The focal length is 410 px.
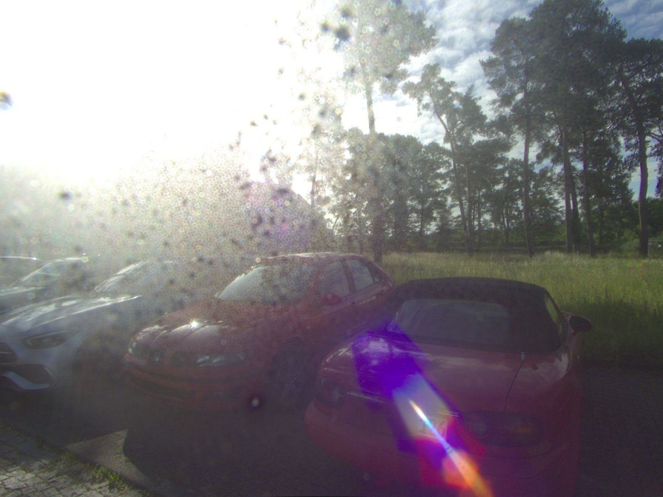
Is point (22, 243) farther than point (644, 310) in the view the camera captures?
Yes

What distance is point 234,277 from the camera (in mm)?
5225

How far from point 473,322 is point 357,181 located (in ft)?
160

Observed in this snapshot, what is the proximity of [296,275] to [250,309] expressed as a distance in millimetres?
1615

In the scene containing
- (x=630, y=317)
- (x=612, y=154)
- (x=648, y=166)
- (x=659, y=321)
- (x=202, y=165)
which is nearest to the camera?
(x=659, y=321)

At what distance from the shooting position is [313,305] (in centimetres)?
431

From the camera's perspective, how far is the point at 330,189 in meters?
59.4

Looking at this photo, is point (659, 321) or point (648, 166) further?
point (648, 166)

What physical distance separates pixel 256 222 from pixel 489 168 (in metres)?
42.1

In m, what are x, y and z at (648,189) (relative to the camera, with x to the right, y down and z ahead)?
(27.96, -4.99, 37.28)

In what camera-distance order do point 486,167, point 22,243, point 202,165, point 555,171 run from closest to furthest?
point 202,165, point 555,171, point 486,167, point 22,243

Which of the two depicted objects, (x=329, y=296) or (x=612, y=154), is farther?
(x=612, y=154)

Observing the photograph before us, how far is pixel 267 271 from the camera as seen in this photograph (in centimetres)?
574

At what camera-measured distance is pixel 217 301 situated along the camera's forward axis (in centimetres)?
447

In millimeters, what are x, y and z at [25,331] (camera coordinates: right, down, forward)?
(-3219, 843, 4140)

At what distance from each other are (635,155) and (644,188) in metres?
3.80

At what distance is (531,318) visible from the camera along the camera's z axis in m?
2.78

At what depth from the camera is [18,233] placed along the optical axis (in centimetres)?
6086

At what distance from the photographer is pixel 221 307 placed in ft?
14.1

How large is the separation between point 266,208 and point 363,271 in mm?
10386

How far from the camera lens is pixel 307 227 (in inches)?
2172

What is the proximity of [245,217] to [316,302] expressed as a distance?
34.4 feet

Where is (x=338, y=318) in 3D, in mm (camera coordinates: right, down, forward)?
(75, 754, 4565)
